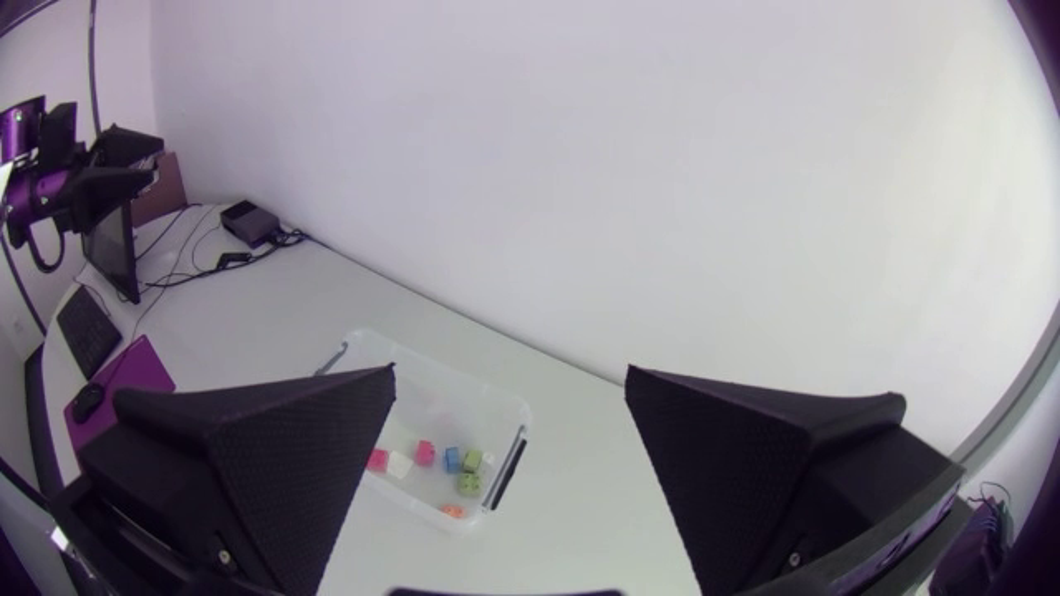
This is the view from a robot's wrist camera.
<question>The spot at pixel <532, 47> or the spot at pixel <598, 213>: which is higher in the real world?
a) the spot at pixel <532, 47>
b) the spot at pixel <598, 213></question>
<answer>a)</answer>
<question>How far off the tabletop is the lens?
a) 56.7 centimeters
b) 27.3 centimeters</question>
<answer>a)</answer>
